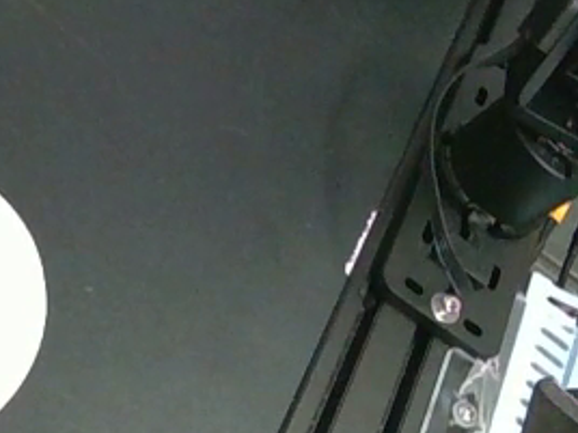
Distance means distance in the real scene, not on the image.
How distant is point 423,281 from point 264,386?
0.103 meters

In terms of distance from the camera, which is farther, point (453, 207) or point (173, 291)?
point (453, 207)

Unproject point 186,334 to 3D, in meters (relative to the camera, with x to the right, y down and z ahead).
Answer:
(-0.045, 0.052, 0.373)

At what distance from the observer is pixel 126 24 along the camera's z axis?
0.430 m

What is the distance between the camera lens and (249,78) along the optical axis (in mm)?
455

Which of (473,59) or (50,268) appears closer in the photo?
(50,268)

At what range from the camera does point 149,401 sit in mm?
353

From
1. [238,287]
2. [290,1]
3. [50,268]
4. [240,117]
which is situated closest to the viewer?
[50,268]

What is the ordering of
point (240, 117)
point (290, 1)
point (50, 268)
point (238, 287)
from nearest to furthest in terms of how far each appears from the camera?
1. point (50, 268)
2. point (238, 287)
3. point (240, 117)
4. point (290, 1)

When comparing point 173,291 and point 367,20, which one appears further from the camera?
point 367,20

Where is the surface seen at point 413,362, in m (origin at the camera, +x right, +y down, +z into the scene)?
(0.057, 0.069, 0.430)

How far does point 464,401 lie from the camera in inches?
16.72

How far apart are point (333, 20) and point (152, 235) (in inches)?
7.65

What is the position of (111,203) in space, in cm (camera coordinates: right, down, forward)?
(-8.1, -0.6, 38.2)

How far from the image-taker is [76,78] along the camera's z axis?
0.402 m

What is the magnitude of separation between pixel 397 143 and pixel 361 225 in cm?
6.3

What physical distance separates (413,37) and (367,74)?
5.2cm

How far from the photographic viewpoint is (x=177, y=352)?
1.208 ft

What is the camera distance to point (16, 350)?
0.226 m

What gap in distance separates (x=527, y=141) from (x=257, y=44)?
0.484ft

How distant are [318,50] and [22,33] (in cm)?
17.2

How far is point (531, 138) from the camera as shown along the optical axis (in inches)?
16.91

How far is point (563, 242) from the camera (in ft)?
1.681
